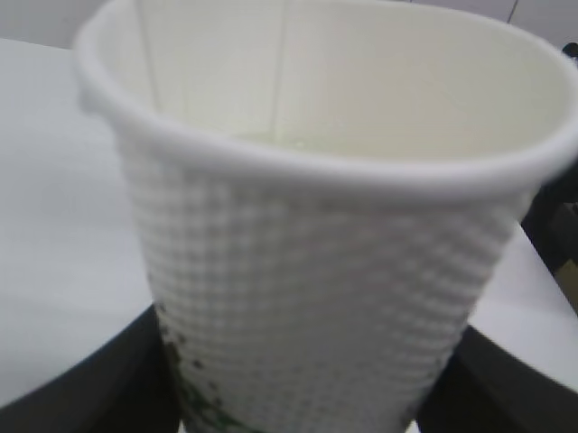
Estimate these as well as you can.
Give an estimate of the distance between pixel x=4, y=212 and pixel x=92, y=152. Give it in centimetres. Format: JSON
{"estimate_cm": 8.4}
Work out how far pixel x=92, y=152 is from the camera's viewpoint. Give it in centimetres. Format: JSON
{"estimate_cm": 33.1}
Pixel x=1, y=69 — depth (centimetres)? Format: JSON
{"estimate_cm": 41.9}
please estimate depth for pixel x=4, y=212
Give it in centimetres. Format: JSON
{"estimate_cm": 26.1}
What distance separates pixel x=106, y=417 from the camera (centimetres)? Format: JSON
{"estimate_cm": 6.1}
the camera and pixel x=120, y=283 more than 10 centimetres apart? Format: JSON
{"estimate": true}
